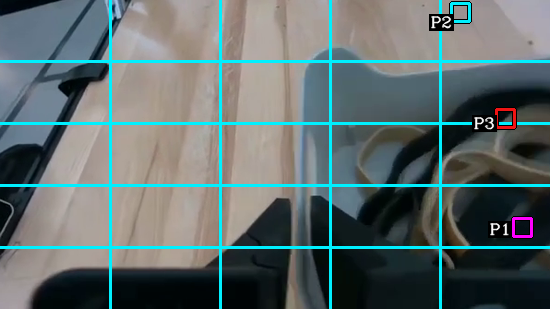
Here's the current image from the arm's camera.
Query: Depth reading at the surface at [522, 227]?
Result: 5.4in
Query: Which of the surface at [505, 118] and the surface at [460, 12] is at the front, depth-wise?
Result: the surface at [505, 118]
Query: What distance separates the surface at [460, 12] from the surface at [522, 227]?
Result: 8.4in
